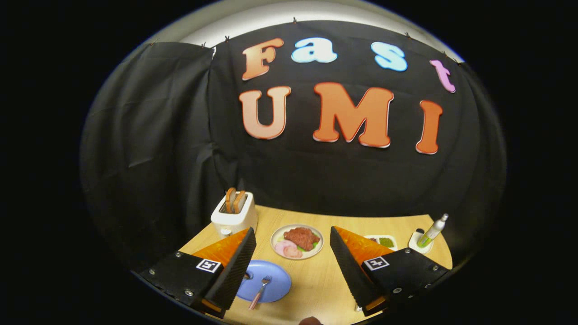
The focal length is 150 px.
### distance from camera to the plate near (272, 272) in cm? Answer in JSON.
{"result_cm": 32.1}

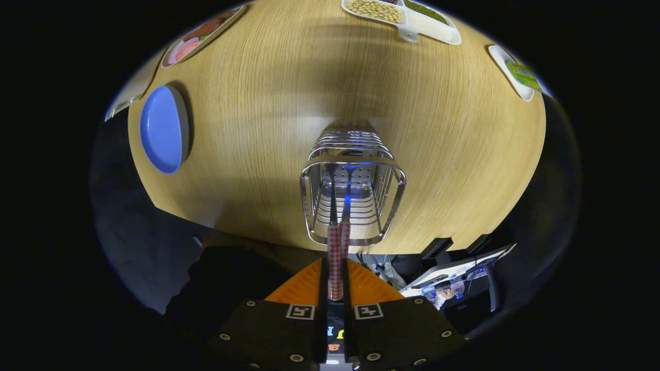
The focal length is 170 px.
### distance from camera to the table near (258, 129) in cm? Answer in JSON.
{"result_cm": 19.0}

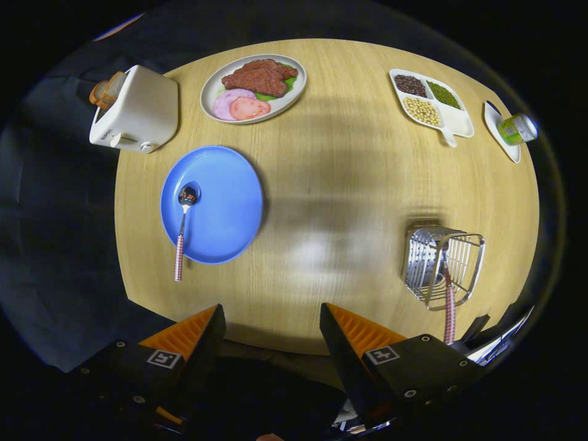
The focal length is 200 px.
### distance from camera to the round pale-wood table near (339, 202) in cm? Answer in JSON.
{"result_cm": 28.0}

